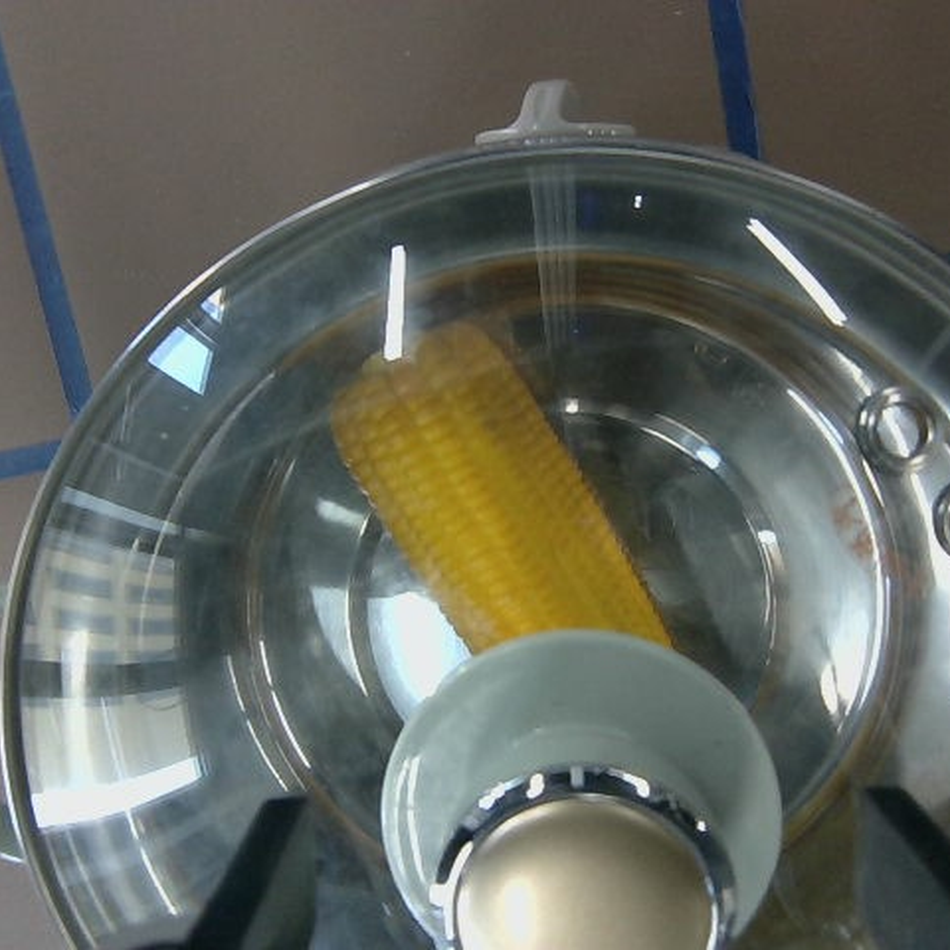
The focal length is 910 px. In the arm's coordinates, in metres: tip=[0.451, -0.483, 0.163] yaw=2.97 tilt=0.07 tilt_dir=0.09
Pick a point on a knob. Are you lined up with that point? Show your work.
Knob: pixel (582, 893)
Where the gripper would land: (578, 812)
Gap right in the picture ≈ 0.001 m
Gap up in the picture ≈ -0.001 m
Picture right, in the arm's axes = (cos(yaw), sin(yaw)) = (cos(2.97), sin(2.97)) = (-0.985, 0.171)
Picture up, in the arm's axes = (-sin(yaw), cos(yaw)) = (-0.171, -0.985)
Move = gap right × picture right + gap up × picture up = 0.001 × (-0.985, 0.171) + (-0.001) × (-0.171, -0.985) = (-0.001, 0.001) m
New position = tip + move = (0.451, -0.483) + (-0.001, 0.001) = (0.450, -0.482) m
Distance to move = √((-0.001)² + 0.001²) = 0.001 m
Lined up (within 0.02 m)? 0.001 < 0.02, so yes
